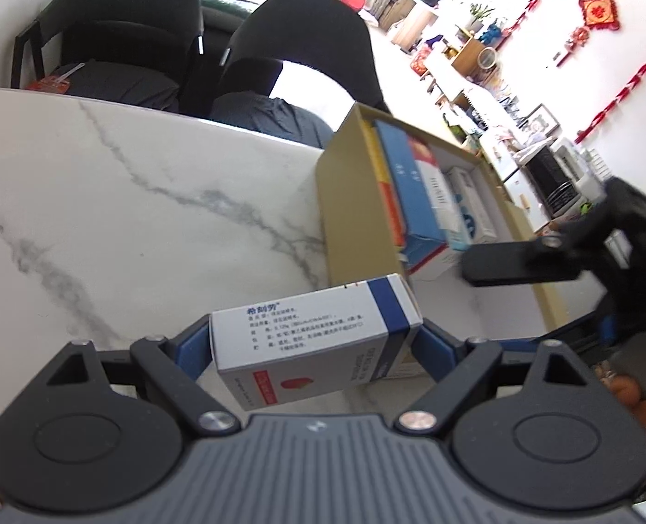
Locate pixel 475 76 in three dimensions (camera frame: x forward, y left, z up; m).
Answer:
(2.708, -1.473, 1.747)

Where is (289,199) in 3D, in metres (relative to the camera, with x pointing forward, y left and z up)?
(0.403, 0.040, 0.074)

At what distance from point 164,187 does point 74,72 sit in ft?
2.621

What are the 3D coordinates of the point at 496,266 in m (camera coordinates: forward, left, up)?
(0.123, -0.068, -0.003)

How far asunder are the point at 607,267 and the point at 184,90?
0.917m

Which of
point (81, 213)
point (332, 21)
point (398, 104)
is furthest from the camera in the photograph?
point (398, 104)

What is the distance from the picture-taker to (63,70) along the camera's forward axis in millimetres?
672

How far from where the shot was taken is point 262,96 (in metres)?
0.993

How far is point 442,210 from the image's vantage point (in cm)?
35.1

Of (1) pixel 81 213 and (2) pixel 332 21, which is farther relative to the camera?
(2) pixel 332 21

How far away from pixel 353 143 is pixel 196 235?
0.192 m

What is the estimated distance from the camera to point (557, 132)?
2.009 m

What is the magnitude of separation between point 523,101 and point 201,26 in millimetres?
2696

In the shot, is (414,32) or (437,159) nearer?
(437,159)

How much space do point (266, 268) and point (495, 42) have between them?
11.353ft

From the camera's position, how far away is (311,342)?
0.395ft

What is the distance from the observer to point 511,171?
84.35 inches

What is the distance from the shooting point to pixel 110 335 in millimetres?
235

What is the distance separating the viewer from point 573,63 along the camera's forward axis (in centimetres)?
180.0

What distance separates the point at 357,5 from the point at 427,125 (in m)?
1.395

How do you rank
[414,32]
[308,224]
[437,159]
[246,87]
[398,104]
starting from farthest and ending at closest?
1. [414,32]
2. [398,104]
3. [246,87]
4. [437,159]
5. [308,224]

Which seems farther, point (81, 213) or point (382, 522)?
point (81, 213)

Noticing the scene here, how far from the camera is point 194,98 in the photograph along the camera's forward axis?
2.396 feet
